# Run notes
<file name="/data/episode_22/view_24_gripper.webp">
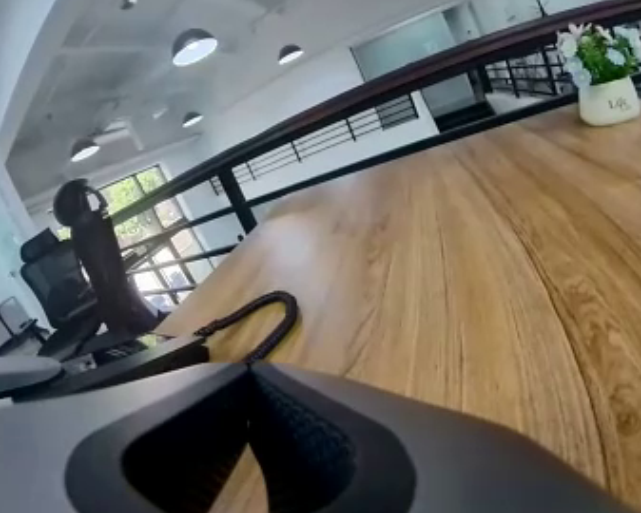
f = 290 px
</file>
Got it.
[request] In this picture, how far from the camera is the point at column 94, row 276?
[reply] 0.82 m.
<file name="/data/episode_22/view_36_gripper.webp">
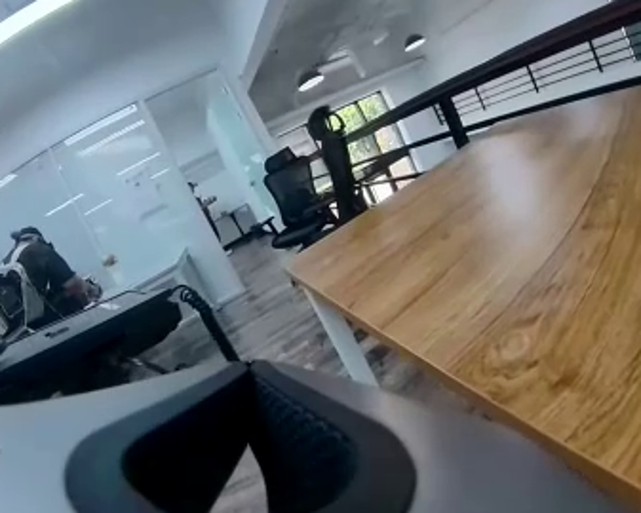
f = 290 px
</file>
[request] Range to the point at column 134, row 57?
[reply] 2.14 m.
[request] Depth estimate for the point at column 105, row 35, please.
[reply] 1.89 m.
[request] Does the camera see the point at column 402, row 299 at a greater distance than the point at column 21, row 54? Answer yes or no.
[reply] No.
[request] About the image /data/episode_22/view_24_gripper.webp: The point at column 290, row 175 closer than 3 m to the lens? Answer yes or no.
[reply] No.
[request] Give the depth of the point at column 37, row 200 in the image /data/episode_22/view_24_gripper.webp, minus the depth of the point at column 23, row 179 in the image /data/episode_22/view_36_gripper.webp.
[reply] 1.22 m.
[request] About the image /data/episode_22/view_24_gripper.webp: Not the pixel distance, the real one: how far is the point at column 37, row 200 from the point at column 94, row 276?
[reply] 4.41 m.
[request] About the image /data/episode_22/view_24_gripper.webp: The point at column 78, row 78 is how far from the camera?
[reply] 2.87 m.
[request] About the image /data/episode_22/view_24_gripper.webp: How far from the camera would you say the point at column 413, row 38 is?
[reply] 5.11 m.
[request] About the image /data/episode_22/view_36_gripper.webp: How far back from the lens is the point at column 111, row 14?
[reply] 1.80 m.
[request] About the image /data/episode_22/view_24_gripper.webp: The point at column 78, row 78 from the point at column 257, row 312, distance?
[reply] 5.10 m.
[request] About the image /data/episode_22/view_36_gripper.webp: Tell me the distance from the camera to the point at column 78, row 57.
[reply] 1.83 m.
